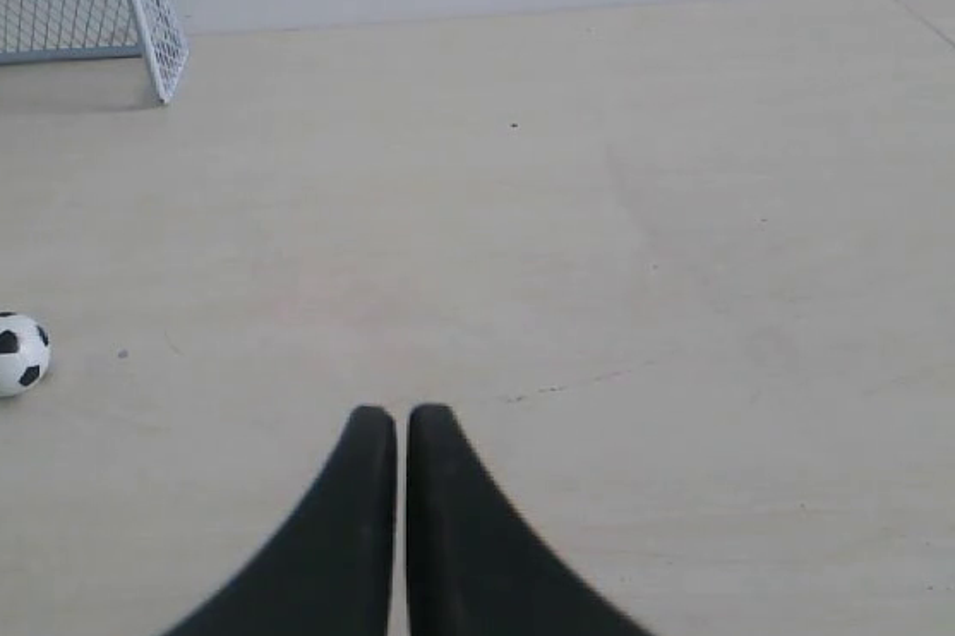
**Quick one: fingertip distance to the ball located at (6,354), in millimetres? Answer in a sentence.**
The separation between the fingertips and the ball located at (6,354) measures 280 millimeters.

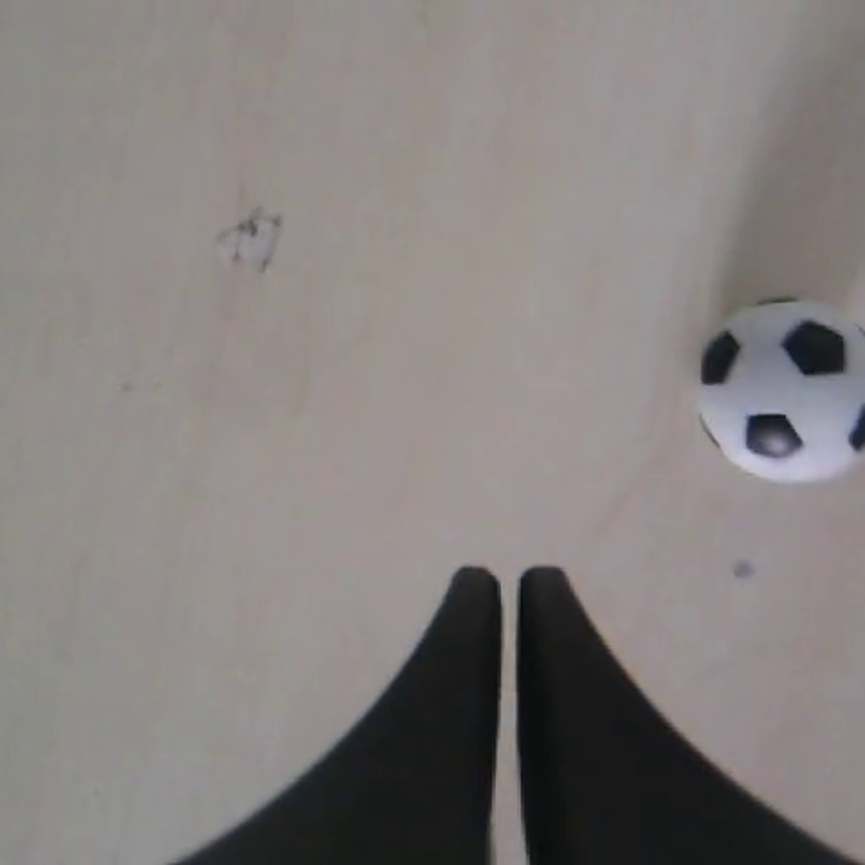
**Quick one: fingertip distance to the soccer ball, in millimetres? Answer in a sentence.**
The separation between the fingertips and the soccer ball measures 70 millimeters.

